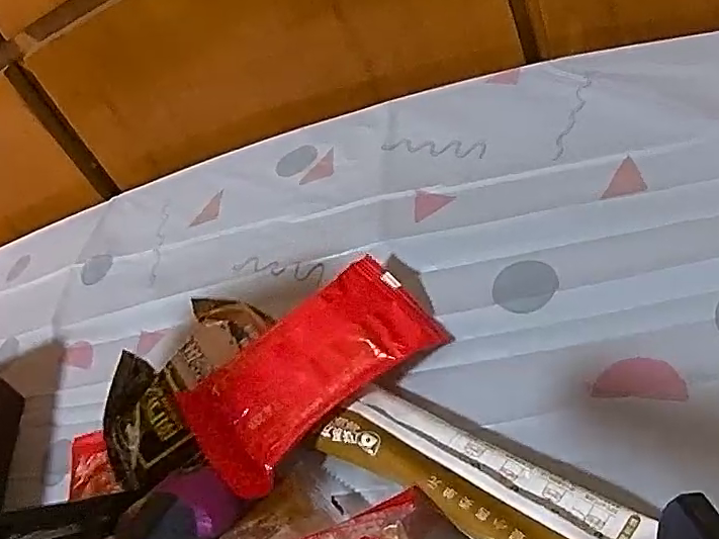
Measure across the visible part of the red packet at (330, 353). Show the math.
True size ≈ 11.7 cm
Edges: (205, 459), (407, 290)
Size in the image = √((407 - 205)² + (459 - 290)²) = 263 px
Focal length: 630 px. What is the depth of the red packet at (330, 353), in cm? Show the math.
Depth = focal length × true size / size in the image = 630 × 11.7 / 263 = 28.0 cm
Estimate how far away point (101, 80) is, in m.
0.41
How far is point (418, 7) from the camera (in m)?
0.38
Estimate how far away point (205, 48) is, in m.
0.40
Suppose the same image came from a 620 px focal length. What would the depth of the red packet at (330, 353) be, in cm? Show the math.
Depth = focal length × true size / size in the image = 620 × 11.7 / 263 = 27.6 cm
